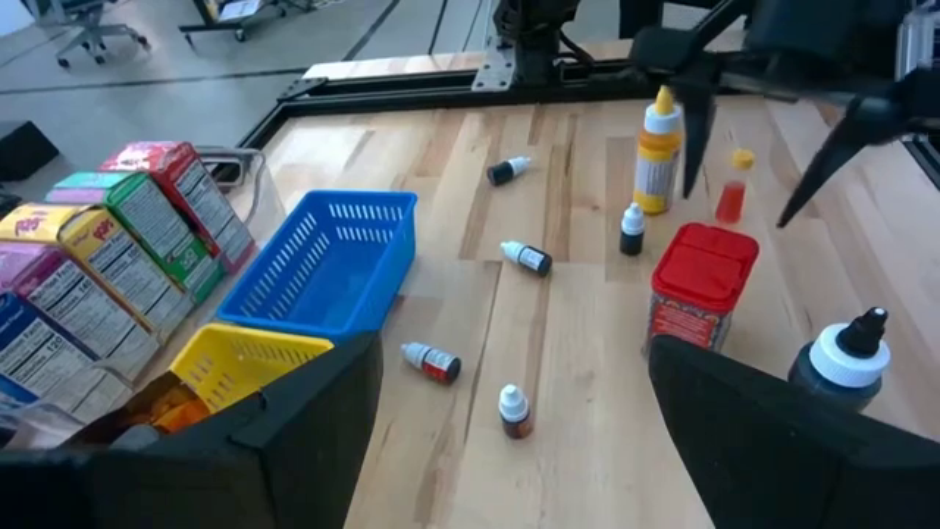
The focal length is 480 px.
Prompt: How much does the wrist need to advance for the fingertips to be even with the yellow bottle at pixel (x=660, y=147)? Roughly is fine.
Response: 30 centimetres in the pointing direction.

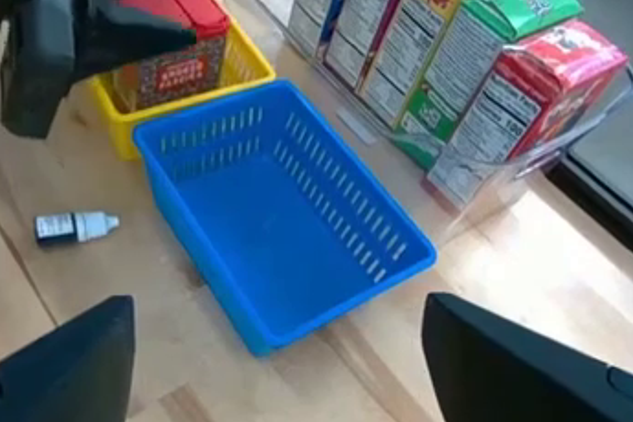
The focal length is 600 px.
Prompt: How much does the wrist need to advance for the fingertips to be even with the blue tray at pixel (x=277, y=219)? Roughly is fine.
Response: 27 centimetres in the pointing direction.

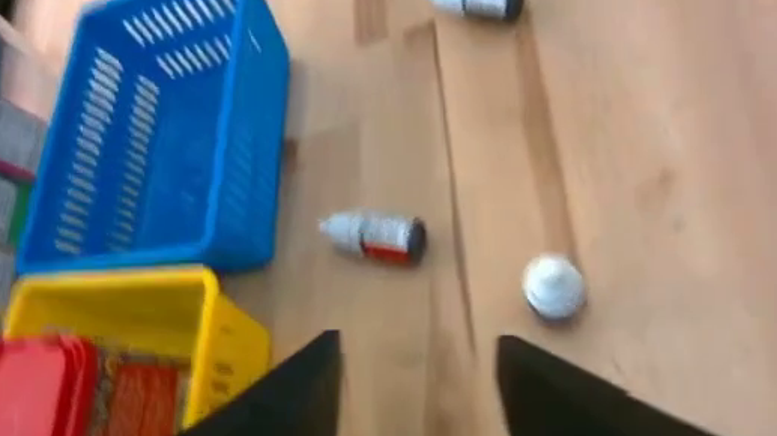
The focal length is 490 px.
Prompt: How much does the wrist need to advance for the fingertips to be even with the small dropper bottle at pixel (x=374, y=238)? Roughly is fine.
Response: 9 centimetres in the pointing direction.

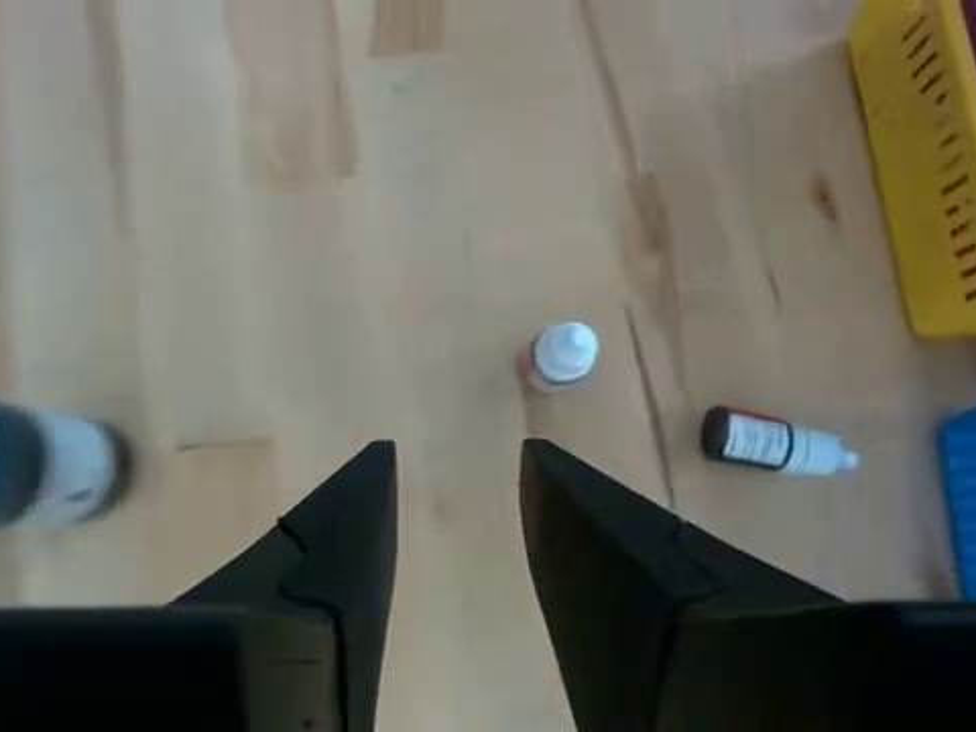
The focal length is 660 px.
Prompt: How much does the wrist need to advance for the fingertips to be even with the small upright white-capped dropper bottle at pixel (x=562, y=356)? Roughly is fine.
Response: 9 centimetres in the pointing direction.

